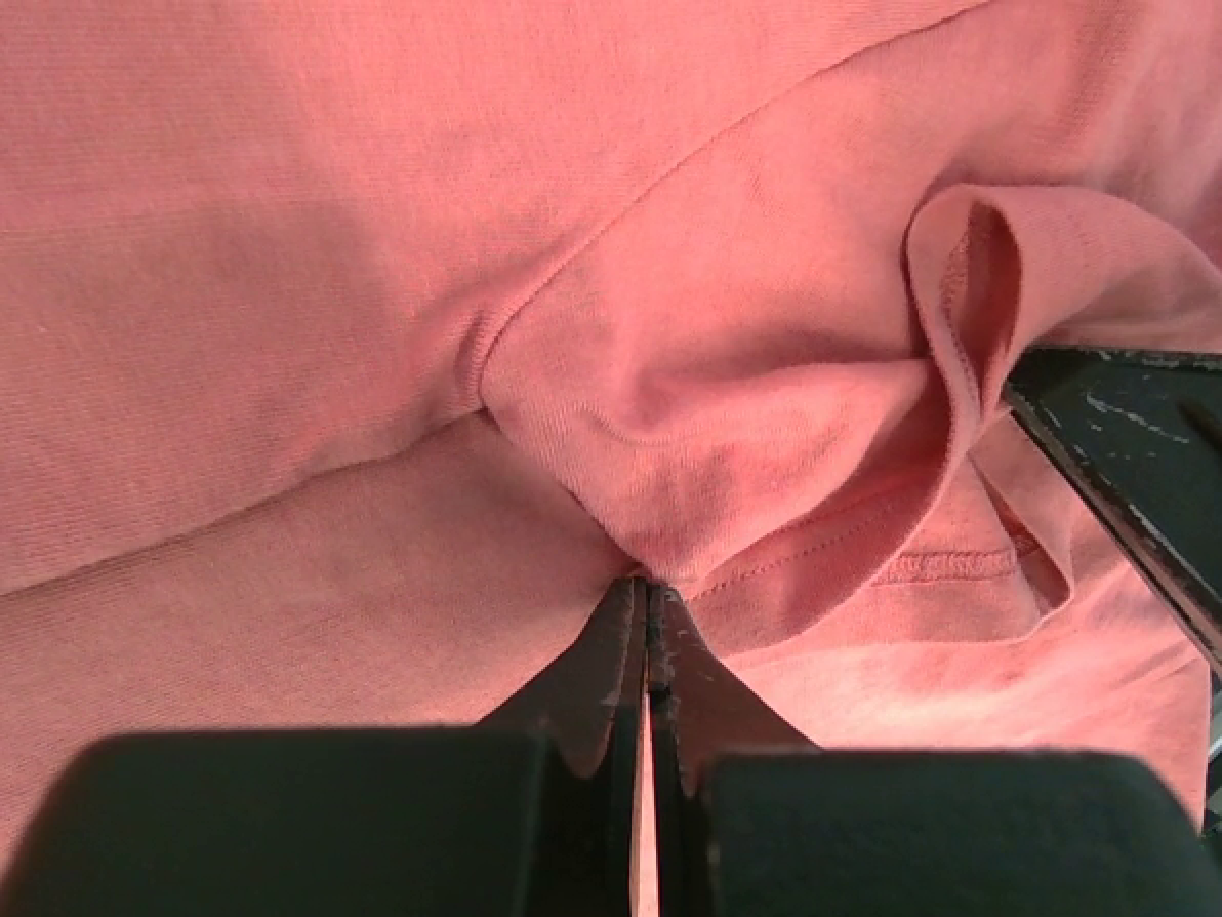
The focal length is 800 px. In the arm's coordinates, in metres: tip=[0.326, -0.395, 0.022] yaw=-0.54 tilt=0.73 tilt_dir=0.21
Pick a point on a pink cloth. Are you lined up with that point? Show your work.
Pink cloth: pixel (421, 316)
Going straight down, the gripper lands at: (639, 595)
Error right in the image ≈ -0.037 m
Error up in the image ≈ 0.055 m
Image right, in the arm's axes = (cos(yaw), sin(yaw)) = (cos(-0.54), sin(-0.54)) = (0.858, -0.514)
Image up, in the arm's axes = (-sin(yaw), cos(yaw)) = (0.514, 0.858)
Move = error right * image right + error up * image up = -0.037 * (0.858, -0.514) + 0.055 * (0.514, 0.858) = (-0.003, 0.066) m
Goal = tip + move = (0.326, -0.395) + (-0.003, 0.066) = (0.323, -0.329) m
Distance to move = sqrt((-0.003)^2 + 0.066^2) = 0.066 m
Lined up (within 0.02 m)? 0.066 >= 0.02, so no
